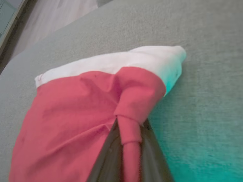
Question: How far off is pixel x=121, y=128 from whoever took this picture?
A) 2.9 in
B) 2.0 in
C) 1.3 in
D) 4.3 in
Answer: A

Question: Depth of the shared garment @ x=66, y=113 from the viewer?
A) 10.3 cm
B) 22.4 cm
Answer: A

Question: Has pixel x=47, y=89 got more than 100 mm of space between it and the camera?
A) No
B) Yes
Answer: B

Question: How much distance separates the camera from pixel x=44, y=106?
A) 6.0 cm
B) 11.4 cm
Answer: B

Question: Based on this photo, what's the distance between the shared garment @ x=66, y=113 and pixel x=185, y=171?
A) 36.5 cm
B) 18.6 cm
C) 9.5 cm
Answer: C

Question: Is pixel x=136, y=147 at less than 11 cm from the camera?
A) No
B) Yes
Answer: B

